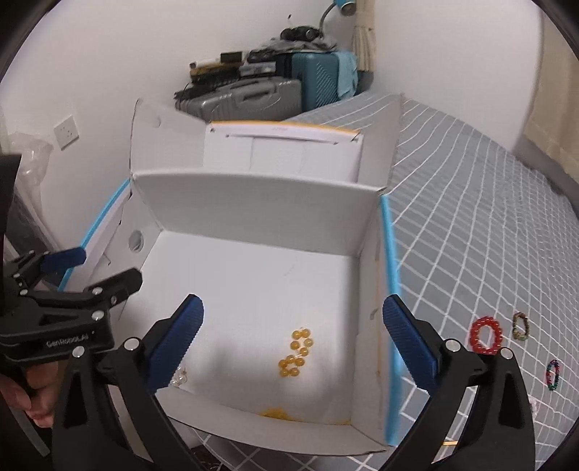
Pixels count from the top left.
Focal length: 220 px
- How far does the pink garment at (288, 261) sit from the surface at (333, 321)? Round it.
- pink garment not found
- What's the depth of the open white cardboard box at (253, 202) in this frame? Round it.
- 26 cm
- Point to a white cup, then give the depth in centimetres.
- can't see any white cup
